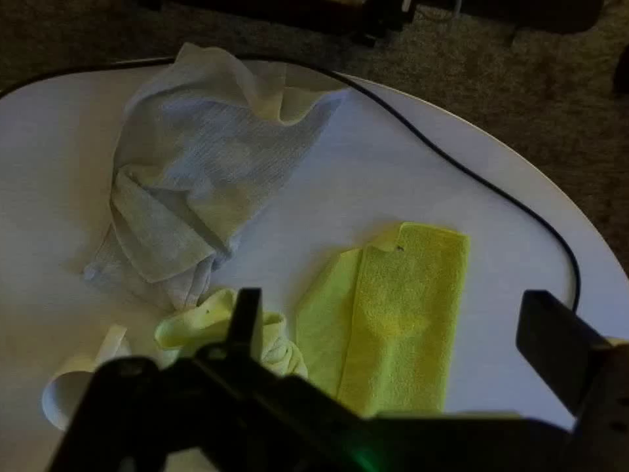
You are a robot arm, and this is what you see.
camera distance: the folded yellow cloth at column 411, row 341 less than the grey cloth at column 214, row 151? Yes or no? -> No
The point at column 488, row 145 from the folded yellow cloth at column 411, row 341, distance in mm? Tell me briefly. -> It's about 266 millimetres.
The point at column 253, row 187 is how far from the camera in mm? Tell me briefly. -> About 560 millimetres from the camera.
depth from camera for the point at column 278, row 311
I need it in mm. Tell me briefly. -> 612 millimetres or so.
Tell me the distance from the viewpoint to the point at column 373, row 205. I need it in mm. Tell me briefly. -> Its depth is about 586 millimetres.
Tell me the distance from the viewpoint to the point at column 488, row 145. I need it in mm. Tell me briefly. -> About 582 millimetres from the camera.
